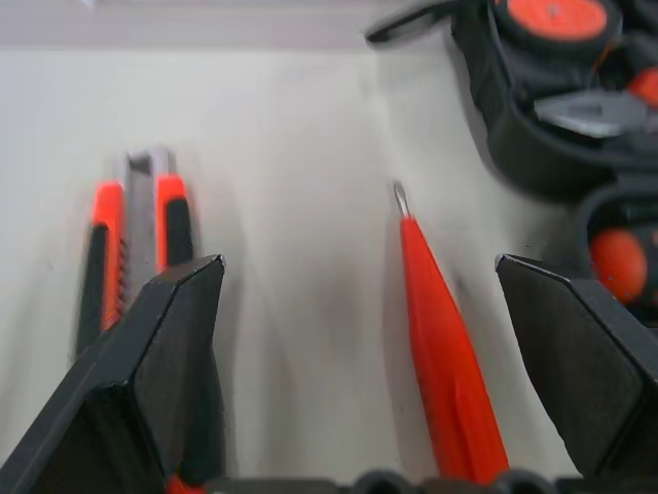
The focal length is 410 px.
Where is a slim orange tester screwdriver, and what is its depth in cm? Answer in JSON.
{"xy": [442, 351], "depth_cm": 11.0}
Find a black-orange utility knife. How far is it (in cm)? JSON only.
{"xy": [134, 248], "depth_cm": 12.8}
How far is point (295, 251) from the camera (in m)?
0.136
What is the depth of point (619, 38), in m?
0.167
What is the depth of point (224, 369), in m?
0.114
